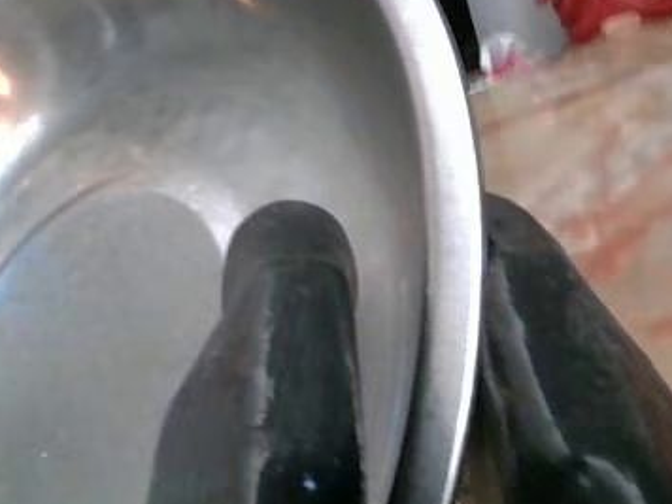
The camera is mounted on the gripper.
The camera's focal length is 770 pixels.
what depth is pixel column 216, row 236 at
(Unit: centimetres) 13.8 centimetres.
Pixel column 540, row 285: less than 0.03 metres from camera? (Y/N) N.
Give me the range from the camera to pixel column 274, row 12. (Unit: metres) 0.137 metres.
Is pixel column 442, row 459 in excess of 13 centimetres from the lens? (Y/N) N.
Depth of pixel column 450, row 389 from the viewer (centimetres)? 6.5 centimetres.
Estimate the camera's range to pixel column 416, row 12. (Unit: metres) 0.092 metres.
